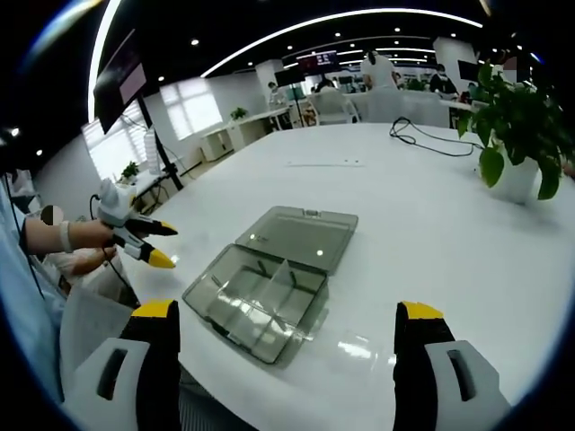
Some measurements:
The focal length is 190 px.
Work out how far the point at (x=307, y=200) is from the camera's viewpoint. A rough figure will do. Tell me briefly. -> 16 in, roughly.
how far is the point at (x=349, y=66) from the point at (x=384, y=292) in real life
A rough figure will do. Tell me briefly. -> They're about 259 in apart.
Straight-line distance, the point at (x=367, y=299) to the point at (x=307, y=200)? A rough figure will do. Tell me briefly. -> It comes to 10 in.
In this picture, how far from the camera is the point at (x=367, y=299)? A rough figure will do. Tell me briefly. -> Its depth is about 8 in.
Tell me the distance from the viewpoint to the point at (x=247, y=224). A rough figure will do. Tell me briefly. -> 16 in from the camera.
Which one is closer to the lens, the point at (x=349, y=66) or the point at (x=384, y=292), in this image? Tell me briefly. -> the point at (x=384, y=292)
